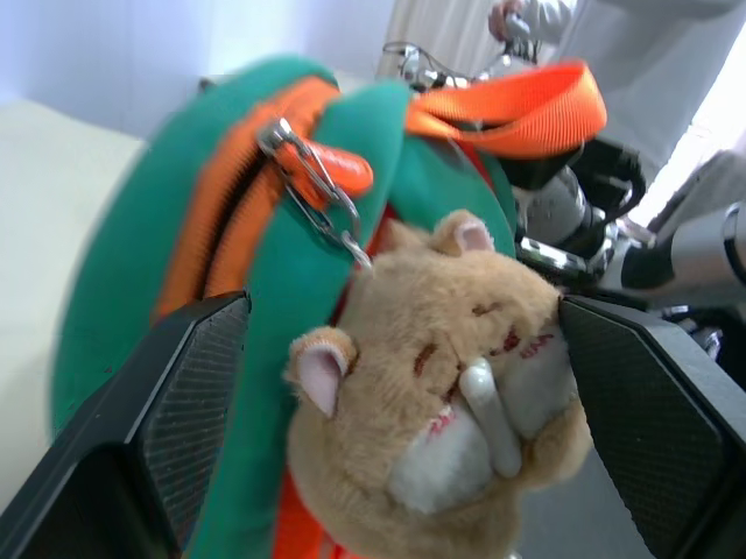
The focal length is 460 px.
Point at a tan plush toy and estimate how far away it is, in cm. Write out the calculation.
Location: (413, 462)
Endpoints: (329, 531), (541, 279)
Span in pixels = √((541 − 329)² + (531 − 279)²) = 329 px
Actual span ≈ 7.4 cm
Depth = focal length × actual span ÷ span in pixels = 460 × 7.4 ÷ 329 = 10.3 cm
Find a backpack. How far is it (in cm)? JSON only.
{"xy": [265, 189], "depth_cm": 11.6}
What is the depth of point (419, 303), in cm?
10.0
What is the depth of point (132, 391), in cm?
6.2
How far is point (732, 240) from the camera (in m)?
0.30
